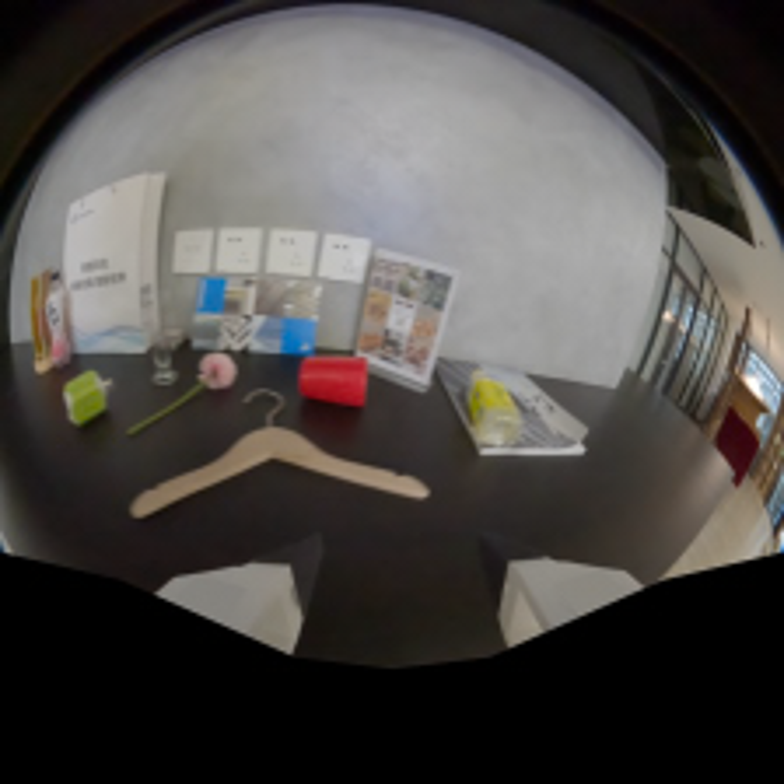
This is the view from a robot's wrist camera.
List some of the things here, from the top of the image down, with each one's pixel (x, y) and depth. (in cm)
- white wall socket: [239, 250]; 46.3 cm
- white wall socket: [292, 253]; 48.9 cm
- white wall socket: [190, 253]; 43.9 cm
- white wall socket: [344, 257]; 51.2 cm
- magazine: [407, 302]; 49.4 cm
- magazine: [260, 313]; 51.6 cm
- small glass: [162, 344]; 36.7 cm
- pink flower: [215, 369]; 40.6 cm
- red cup: [330, 379]; 40.3 cm
- yellow bottle: [495, 418]; 39.6 cm
- magazine: [551, 428]; 49.4 cm
- wooden clothes hanger: [267, 442]; 32.8 cm

